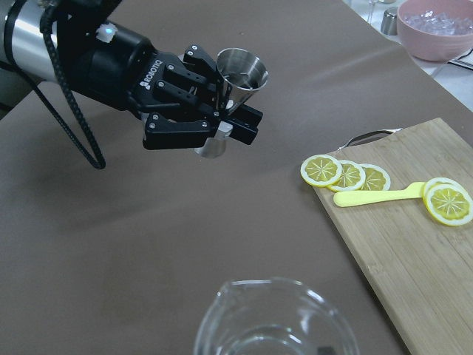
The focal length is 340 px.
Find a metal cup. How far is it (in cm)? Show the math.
Location: (244, 73)
Endpoints: (242, 48), (243, 102)
Size in the image = √((243 - 242)² + (102 - 48)²) = 54 px
Real size ≈ 5.0 cm
Depth = focal length · real size / size in the image = 340 · 5.0 / 54 = 31.5 cm
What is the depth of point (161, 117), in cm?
32.1
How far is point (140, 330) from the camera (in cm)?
39.8
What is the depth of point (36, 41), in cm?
29.4
